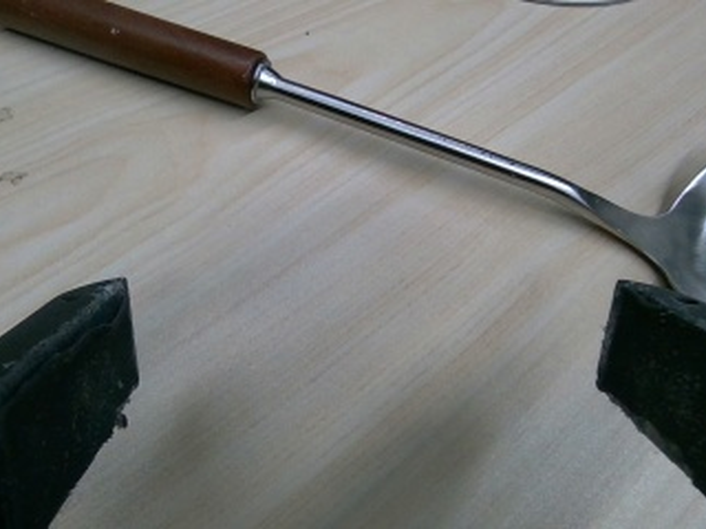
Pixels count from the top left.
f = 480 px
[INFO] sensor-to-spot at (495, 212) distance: 15.0 centimetres
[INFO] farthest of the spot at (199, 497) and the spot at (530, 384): the spot at (530, 384)
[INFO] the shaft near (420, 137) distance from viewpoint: 15.1 centimetres
